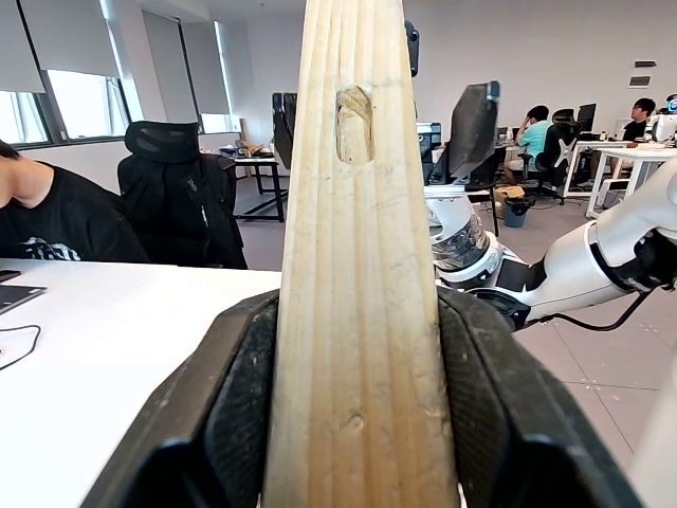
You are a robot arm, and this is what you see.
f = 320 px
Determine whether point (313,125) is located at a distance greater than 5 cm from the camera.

Yes

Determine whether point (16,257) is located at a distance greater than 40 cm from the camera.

Yes

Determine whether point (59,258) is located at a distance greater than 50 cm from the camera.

Yes

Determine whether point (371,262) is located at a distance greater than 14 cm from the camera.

No

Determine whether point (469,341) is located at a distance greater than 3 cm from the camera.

Yes

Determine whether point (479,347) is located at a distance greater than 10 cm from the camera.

No

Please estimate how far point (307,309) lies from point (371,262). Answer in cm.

2.0 cm

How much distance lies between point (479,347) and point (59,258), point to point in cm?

115.8 cm

